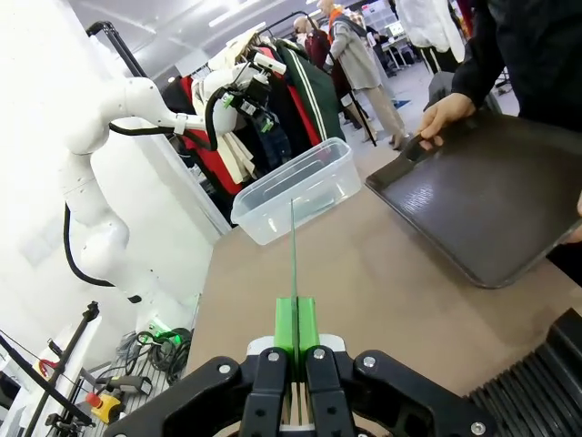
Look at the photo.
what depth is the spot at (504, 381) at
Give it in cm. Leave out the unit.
24.0

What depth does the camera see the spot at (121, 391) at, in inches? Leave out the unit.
31.5

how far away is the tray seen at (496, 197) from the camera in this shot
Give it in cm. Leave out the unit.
38.0

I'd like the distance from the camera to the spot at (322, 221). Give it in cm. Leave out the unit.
74.8

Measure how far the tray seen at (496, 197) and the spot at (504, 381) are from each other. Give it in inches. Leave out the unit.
9.6

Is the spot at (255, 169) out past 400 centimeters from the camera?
no

